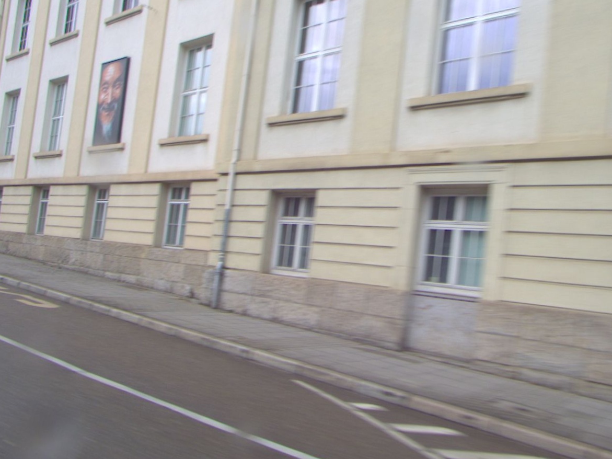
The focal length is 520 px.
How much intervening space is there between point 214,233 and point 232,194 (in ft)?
3.82

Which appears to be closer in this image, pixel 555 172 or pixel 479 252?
pixel 555 172

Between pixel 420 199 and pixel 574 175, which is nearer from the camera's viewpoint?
pixel 574 175

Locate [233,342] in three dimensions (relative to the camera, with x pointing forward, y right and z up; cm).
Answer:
(871, -120, -183)

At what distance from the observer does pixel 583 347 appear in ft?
25.0

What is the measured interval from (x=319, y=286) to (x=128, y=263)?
8.49 meters

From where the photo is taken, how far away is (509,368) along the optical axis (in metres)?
8.26

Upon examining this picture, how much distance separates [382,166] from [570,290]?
4347 mm

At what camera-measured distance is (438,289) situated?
9845 millimetres

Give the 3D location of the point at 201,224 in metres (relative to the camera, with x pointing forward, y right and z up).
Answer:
(15.25, -2.98, 0.13)

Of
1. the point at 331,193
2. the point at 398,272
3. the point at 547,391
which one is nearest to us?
the point at 547,391

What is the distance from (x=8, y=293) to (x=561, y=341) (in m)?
11.9

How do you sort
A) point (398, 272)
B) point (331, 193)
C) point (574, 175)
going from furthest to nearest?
1. point (331, 193)
2. point (398, 272)
3. point (574, 175)

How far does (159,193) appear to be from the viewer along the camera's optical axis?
16.8m

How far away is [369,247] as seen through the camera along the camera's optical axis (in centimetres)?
1057

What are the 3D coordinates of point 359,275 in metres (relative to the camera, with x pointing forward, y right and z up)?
(10.63, 1.11, -0.93)

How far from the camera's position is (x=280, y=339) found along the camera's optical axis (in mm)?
9500

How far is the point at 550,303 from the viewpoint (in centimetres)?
809

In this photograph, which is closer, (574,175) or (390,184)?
(574,175)

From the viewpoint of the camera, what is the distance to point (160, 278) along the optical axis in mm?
16003

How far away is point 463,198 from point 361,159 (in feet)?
7.66

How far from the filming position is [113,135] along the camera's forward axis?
19056 mm

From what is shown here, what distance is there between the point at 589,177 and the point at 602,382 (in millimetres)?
3094
